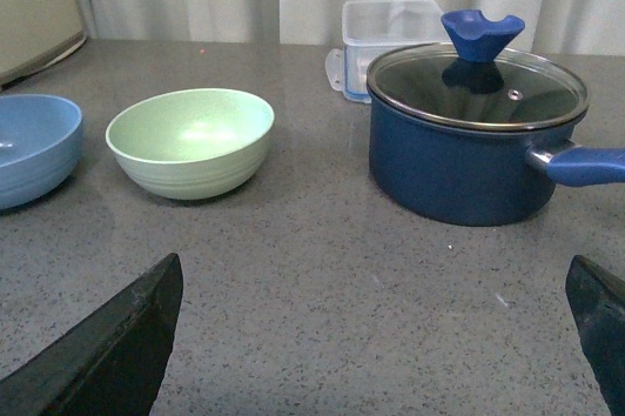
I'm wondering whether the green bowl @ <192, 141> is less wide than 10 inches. Yes.
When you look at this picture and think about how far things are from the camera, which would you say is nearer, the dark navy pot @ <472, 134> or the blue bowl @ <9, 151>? The dark navy pot.
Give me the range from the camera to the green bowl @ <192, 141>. Around 42.7 centimeters.
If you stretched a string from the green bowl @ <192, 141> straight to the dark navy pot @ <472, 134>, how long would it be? Around 25.2 centimeters.
